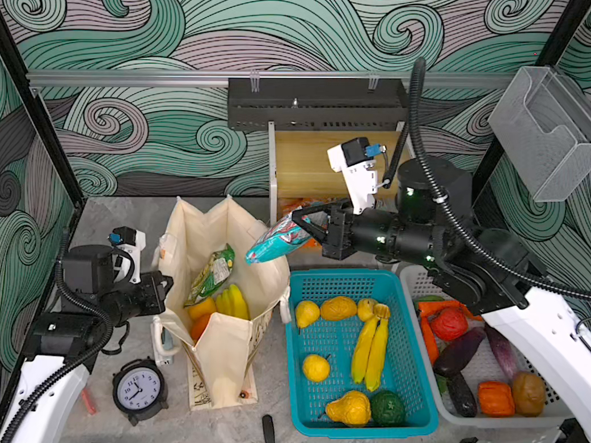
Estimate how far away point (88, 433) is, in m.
0.816
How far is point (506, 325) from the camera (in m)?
0.417
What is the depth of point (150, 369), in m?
0.865
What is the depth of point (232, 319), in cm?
67.0
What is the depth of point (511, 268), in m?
0.410
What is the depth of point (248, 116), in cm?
89.8
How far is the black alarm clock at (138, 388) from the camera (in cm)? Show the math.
Endpoints: (114, 402), (163, 375)
Real size ≈ 10.8 cm
Size in the image = √((163 - 114)² + (402 - 375)²) = 56 px
Focal length ≈ 410 px
Distance = focal length · real size / size in the image = 410 · 10.8 / 56 = 79.1 cm
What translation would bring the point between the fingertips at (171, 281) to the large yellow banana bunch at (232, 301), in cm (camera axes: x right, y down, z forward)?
10.3, 6.6, 16.9
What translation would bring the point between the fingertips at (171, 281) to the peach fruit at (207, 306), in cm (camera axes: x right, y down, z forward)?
4.7, 7.9, 17.6
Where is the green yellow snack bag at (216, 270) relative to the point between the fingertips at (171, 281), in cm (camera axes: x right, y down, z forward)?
6.7, -0.2, 18.8
